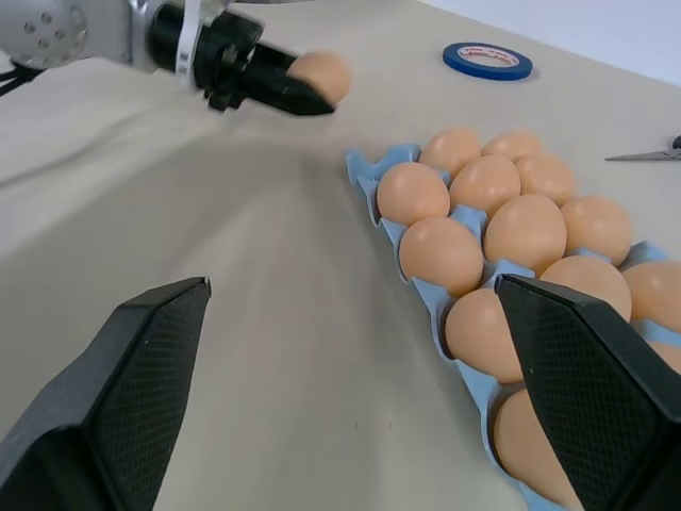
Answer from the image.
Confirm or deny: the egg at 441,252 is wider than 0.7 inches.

yes

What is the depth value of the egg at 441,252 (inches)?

8.0 inches

